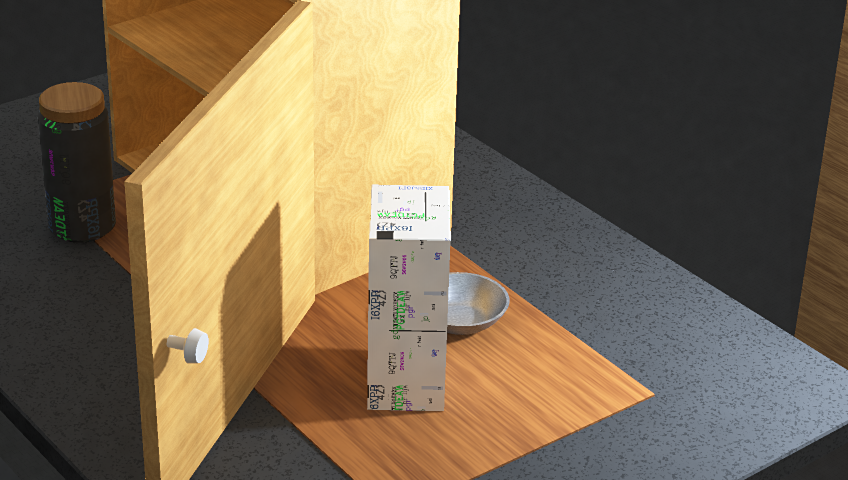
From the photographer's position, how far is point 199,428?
1.562m

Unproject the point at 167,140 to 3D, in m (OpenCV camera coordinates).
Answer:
(-0.194, -0.075, 1.411)

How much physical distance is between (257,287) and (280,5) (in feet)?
1.503

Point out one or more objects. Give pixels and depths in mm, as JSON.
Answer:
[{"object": "box", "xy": [408, 297], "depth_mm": 1586}]

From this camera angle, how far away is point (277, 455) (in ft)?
5.235

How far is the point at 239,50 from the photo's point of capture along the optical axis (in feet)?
6.205

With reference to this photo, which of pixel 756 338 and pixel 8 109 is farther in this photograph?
pixel 8 109

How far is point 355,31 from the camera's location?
1688 mm

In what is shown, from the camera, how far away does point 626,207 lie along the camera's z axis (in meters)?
3.656

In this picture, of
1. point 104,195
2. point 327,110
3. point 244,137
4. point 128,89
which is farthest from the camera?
point 128,89

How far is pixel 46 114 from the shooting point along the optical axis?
180.1cm

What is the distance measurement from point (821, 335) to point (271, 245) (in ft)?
5.587

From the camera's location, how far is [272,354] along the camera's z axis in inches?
67.09

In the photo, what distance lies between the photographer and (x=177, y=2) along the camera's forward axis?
6.484 ft

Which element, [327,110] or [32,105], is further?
[32,105]

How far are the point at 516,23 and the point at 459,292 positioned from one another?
2.630 meters

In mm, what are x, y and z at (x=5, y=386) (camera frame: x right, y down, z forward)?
(-375, 131, 1670)

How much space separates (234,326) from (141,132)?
1.599ft
